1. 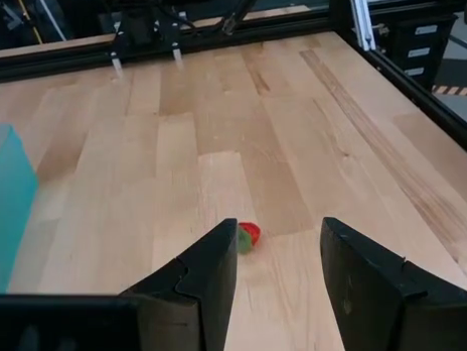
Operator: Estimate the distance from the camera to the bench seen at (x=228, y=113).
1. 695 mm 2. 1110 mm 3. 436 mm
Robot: 3
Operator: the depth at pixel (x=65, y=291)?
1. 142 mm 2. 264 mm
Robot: 2
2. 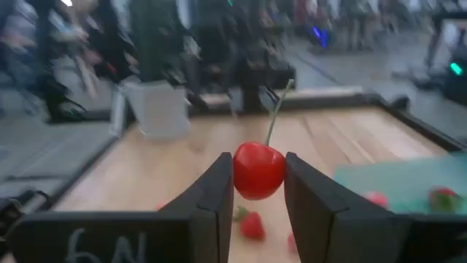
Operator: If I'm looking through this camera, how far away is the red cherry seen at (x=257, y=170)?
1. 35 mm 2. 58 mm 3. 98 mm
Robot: 3
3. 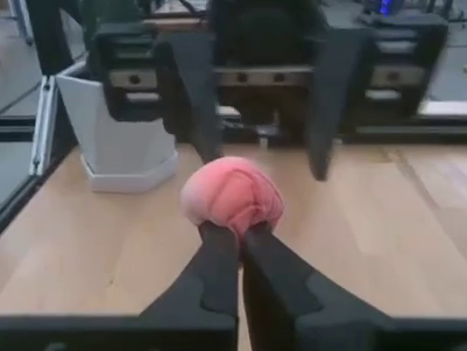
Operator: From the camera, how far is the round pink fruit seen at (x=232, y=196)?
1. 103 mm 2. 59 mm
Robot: 1
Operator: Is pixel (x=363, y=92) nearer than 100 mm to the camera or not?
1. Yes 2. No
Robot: 2
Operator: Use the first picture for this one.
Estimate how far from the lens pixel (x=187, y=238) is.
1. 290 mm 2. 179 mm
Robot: 1
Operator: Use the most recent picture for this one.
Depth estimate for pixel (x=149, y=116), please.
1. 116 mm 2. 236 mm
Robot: 2
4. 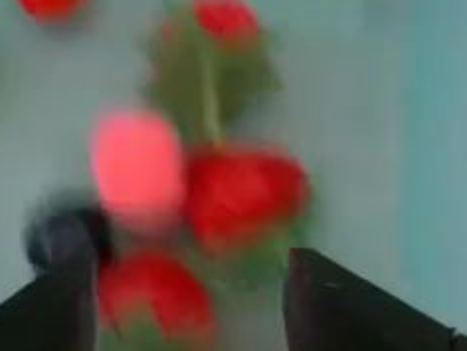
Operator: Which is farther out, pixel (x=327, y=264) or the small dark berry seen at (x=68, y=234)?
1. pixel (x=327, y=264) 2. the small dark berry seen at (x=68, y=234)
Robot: 2
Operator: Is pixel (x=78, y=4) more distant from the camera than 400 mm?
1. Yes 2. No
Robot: 2
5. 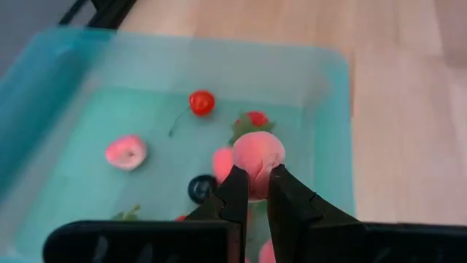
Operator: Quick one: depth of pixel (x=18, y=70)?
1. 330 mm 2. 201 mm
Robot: 2
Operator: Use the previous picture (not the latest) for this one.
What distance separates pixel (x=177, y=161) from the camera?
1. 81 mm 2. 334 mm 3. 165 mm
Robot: 3
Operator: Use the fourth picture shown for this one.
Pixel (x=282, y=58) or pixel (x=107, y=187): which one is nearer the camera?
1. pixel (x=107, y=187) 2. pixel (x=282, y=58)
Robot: 1
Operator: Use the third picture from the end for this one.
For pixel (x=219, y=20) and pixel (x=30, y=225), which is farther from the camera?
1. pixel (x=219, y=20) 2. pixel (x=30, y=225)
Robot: 2
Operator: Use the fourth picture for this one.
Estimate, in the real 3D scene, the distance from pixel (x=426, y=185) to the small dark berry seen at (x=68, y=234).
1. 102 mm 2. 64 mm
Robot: 1
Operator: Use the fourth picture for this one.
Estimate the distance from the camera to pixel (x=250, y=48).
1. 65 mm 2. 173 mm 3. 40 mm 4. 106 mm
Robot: 2
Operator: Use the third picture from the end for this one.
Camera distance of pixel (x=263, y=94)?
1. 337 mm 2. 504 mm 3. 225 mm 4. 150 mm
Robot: 3
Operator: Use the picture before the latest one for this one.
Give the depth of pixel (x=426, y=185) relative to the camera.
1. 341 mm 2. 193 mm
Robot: 2
